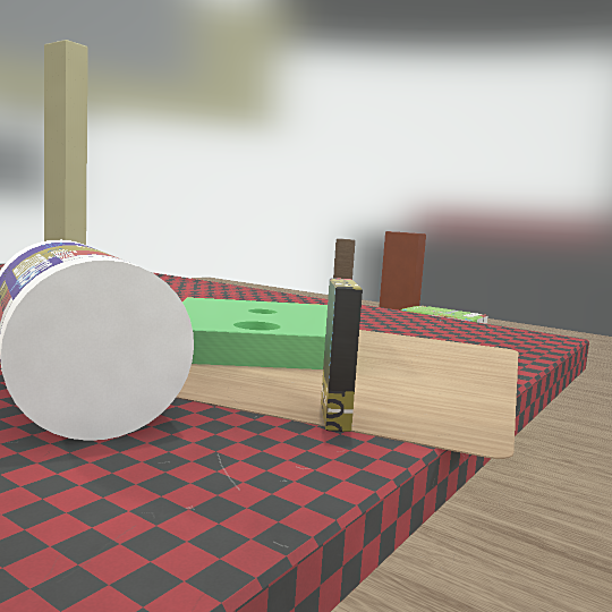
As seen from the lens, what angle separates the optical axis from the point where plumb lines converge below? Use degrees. 82
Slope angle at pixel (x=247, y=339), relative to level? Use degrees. 89
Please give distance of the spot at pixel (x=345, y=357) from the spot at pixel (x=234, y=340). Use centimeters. 11.6
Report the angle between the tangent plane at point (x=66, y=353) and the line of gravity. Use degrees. 0
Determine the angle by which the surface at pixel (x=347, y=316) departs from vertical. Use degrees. 0
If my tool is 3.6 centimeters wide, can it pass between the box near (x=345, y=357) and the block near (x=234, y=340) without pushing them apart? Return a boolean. True
